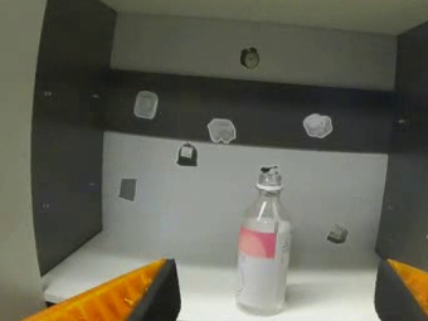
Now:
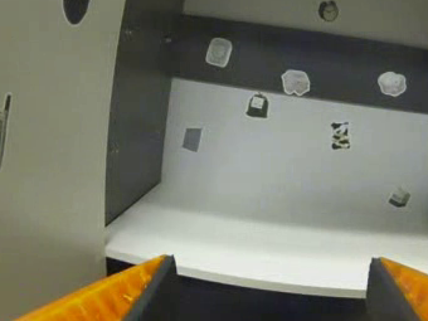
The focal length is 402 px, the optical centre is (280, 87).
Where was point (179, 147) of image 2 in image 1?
[116, 197]
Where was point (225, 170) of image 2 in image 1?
[163, 217]
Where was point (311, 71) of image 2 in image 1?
[236, 118]
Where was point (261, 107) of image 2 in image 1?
[190, 156]
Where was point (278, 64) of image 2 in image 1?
[205, 113]
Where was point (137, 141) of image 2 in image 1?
[70, 194]
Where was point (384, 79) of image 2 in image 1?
[309, 122]
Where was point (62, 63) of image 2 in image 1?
out of view
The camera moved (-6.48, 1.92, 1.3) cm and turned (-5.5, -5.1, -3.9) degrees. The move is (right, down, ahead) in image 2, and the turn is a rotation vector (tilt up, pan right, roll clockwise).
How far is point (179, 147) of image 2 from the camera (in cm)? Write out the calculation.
Match in image 1: (116, 197)
Lens distortion: too large to triangulate
Depth ≈ 65.4 cm
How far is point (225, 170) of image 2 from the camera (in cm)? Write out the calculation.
Match in image 1: (163, 217)
Lens distortion: too large to triangulate
Depth ≈ 65.1 cm
